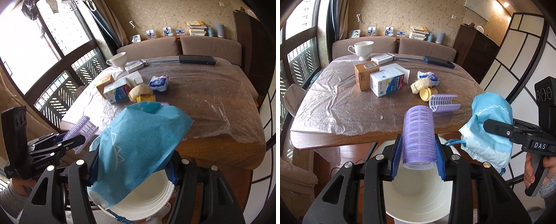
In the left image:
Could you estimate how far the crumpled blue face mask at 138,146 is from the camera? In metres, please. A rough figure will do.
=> 0.07
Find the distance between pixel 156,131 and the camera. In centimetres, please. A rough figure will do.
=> 7
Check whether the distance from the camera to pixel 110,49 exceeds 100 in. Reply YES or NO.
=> NO
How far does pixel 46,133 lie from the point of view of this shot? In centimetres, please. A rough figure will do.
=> 63
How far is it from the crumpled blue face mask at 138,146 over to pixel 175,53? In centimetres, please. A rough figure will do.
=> 151
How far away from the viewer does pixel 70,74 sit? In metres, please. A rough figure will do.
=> 1.12
